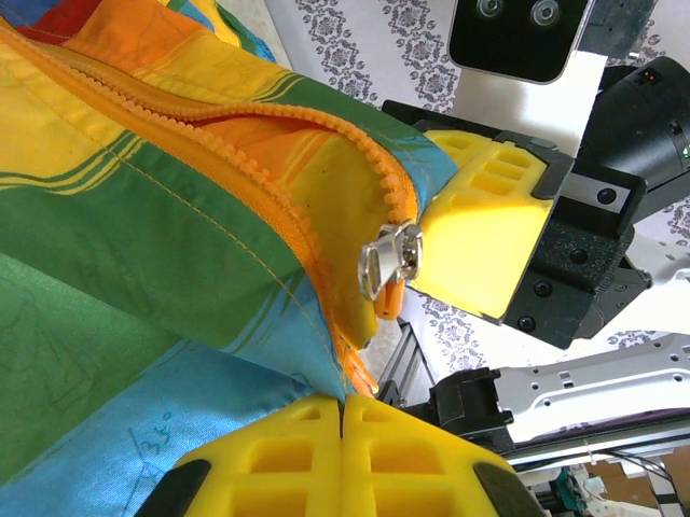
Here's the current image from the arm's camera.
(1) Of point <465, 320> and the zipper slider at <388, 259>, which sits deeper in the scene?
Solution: Point <465, 320>
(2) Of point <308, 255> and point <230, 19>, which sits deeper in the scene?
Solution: Point <230, 19>
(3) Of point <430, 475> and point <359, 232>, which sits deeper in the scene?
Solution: Point <359, 232>
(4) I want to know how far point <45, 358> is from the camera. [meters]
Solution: About 0.08 meters
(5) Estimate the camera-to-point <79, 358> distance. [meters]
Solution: About 0.08 meters
